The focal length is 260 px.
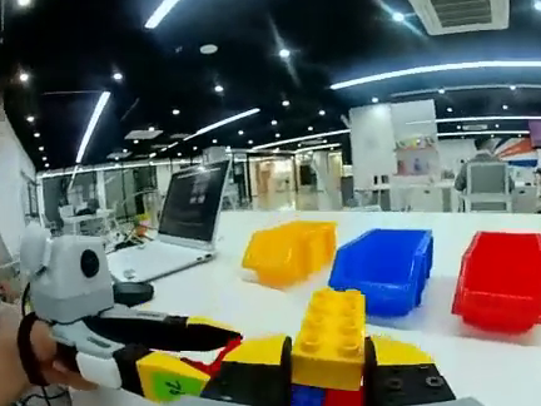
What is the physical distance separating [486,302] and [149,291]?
49.4cm

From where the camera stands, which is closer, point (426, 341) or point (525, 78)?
point (426, 341)

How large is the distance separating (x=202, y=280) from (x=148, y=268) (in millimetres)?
166

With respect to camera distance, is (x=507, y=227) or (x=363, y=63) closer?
(x=507, y=227)

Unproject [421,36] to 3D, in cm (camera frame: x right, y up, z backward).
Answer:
(170.6, 209.7, -236.7)

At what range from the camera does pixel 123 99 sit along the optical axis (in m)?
3.84

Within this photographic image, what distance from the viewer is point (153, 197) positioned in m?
1.35

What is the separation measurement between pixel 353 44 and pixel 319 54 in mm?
494

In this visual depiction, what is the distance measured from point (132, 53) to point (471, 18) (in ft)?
12.61

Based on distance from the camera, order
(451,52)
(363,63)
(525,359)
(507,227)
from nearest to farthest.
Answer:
(525,359)
(507,227)
(451,52)
(363,63)

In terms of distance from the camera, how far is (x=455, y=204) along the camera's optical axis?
2.84 metres

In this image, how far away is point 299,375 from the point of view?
92 millimetres

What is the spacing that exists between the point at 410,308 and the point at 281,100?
193.21 inches

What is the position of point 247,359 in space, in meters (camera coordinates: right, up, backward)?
(-0.011, -0.055, -0.082)

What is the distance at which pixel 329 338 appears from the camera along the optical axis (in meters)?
0.10

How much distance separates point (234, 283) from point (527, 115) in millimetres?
6676

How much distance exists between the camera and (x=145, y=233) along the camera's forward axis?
39.05 inches

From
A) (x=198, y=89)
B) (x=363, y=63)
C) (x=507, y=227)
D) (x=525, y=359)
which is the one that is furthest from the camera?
(x=198, y=89)

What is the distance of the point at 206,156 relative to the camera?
555.1 centimetres

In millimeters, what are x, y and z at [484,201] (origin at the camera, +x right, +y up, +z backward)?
(2002, 39, -1902)

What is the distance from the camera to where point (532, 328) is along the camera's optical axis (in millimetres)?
152

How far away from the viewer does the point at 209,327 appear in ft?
0.64

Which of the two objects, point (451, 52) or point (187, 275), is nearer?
point (187, 275)
